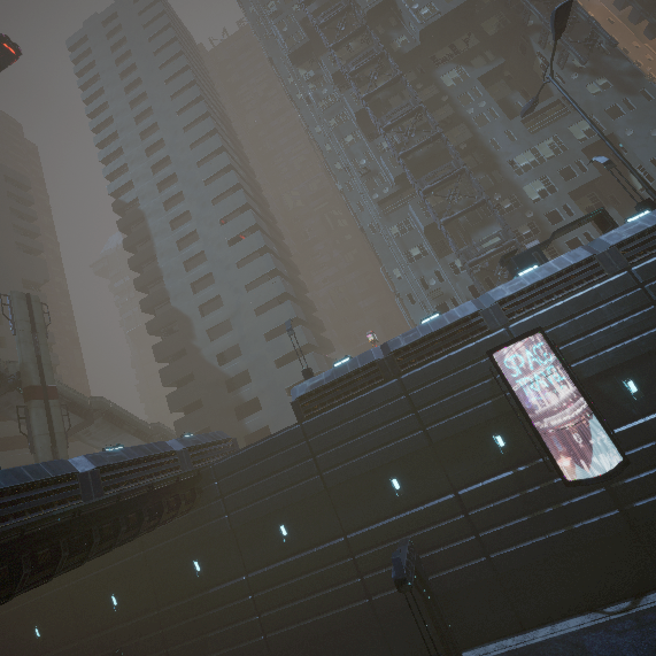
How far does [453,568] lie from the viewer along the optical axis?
58.2 feet

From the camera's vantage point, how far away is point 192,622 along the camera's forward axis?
67.3 ft

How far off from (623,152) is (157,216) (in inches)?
1910

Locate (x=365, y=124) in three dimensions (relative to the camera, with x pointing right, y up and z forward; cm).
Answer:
(414, 2250, 3986)

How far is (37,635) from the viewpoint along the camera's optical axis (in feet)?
75.9

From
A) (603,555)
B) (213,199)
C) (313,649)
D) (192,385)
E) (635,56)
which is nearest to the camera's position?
(603,555)

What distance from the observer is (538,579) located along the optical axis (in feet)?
55.5

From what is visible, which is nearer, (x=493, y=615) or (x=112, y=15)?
(x=493, y=615)

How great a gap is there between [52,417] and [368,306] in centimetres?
5130

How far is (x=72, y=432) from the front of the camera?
3206 cm

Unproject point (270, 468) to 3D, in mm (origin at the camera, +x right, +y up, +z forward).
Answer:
(-3237, -7781, 20741)

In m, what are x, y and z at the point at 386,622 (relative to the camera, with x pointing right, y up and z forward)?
(2.76, -14.00, 18.22)

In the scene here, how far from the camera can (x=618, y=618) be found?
1526 centimetres

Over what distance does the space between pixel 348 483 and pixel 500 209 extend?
2781 centimetres

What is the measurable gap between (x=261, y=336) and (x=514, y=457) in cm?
2597

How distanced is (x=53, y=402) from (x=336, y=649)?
24446 millimetres

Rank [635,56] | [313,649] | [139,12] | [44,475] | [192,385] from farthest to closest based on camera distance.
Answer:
[635,56] > [139,12] > [192,385] > [313,649] > [44,475]

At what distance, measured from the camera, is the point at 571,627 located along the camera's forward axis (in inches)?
624

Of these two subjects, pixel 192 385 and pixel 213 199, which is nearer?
pixel 192 385

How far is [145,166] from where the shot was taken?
152ft

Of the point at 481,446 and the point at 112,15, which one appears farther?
the point at 112,15

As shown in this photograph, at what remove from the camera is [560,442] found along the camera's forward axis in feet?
57.4

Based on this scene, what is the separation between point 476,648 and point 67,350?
7936cm
